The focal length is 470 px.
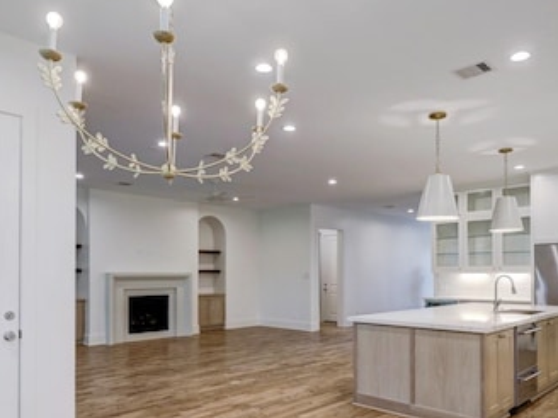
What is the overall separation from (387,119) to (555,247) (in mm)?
3737

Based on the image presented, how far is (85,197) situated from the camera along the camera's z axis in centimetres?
838

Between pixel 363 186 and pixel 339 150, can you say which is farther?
pixel 363 186

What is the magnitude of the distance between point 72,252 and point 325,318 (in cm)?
871

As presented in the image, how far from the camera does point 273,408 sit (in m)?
4.15

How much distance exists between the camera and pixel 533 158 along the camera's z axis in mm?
6036

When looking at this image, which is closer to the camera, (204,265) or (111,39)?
(111,39)

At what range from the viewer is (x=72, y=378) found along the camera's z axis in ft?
10.4

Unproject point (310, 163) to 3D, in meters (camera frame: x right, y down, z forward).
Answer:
(0.43, -0.56, 6.35)

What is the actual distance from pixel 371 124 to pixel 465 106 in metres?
0.90

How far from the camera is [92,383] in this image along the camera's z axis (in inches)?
206

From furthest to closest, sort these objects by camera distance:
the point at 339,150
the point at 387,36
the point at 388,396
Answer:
the point at 339,150
the point at 388,396
the point at 387,36

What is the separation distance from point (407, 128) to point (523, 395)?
9.05 feet

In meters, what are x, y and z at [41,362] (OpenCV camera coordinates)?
(-1.54, 1.01, 3.05)

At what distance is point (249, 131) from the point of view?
5.04 metres

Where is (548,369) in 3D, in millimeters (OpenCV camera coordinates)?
(2763, 1651, 4582)

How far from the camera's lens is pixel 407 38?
10.2ft

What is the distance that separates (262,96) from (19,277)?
2.29 m

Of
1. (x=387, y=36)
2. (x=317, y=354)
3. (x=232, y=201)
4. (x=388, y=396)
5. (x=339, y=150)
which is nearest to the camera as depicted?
(x=387, y=36)

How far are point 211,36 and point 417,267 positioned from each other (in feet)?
34.9

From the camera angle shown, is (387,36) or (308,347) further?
(308,347)

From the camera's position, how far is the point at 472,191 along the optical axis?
25.6 feet

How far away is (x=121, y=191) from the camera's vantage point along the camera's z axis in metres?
8.64
